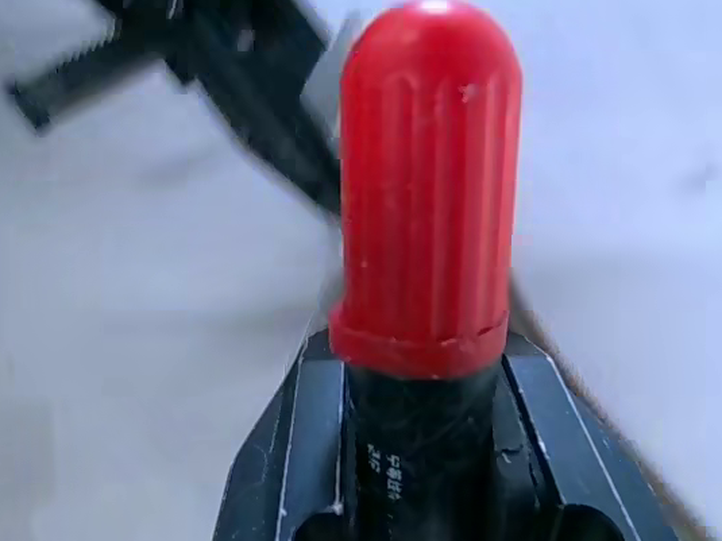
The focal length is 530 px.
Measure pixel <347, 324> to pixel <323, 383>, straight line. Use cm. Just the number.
1.3
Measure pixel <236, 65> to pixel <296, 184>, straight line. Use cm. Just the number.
3.3
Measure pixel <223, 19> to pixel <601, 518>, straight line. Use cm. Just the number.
13.8
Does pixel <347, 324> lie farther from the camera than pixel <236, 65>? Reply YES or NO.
NO
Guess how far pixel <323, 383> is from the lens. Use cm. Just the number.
7.1
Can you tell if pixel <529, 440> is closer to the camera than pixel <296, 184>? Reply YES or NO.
YES
